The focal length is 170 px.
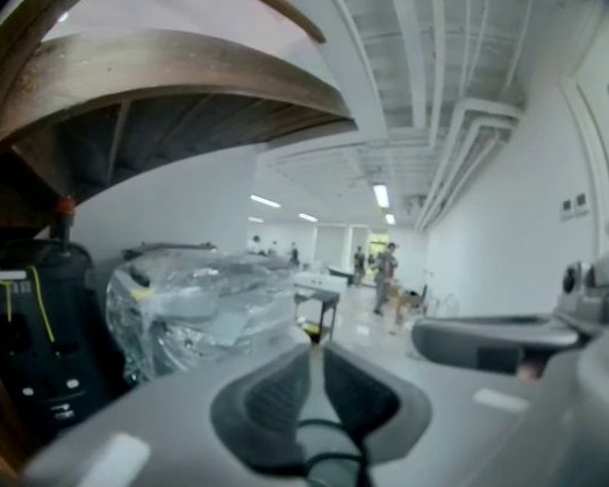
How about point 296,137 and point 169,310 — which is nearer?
point 169,310

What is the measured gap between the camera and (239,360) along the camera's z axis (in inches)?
18.04

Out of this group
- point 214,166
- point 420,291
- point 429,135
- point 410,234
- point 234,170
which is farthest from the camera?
point 410,234

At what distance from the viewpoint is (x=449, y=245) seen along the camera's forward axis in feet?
8.577

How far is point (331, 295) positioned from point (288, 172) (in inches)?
94.84

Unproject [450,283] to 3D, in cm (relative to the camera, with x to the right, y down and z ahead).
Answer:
(234.7, 60.3, 226.1)

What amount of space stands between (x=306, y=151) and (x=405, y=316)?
2.922 metres

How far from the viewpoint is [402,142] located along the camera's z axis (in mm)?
1580

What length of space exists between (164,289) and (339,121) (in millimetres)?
1956

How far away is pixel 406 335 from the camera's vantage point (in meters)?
2.197

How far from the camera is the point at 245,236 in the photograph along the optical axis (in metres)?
2.121

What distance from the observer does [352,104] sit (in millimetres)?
1190

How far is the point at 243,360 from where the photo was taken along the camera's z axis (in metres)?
0.470

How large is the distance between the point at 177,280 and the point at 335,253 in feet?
15.422

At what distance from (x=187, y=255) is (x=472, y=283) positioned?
2546mm

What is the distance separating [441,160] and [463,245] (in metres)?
1.289

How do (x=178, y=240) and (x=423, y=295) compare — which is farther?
(x=423, y=295)

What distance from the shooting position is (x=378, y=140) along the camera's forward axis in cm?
161.8

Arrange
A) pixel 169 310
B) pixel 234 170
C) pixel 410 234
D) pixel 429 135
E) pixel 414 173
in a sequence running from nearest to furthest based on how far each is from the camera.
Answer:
1. pixel 169 310
2. pixel 429 135
3. pixel 234 170
4. pixel 414 173
5. pixel 410 234

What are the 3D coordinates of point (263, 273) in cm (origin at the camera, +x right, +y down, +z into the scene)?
(-14.1, 10.2, 58.3)

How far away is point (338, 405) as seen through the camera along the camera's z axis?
0.228 ft

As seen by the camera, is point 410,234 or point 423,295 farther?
point 410,234

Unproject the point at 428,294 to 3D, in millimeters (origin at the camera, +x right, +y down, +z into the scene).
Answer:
(2229, 896, 2654)
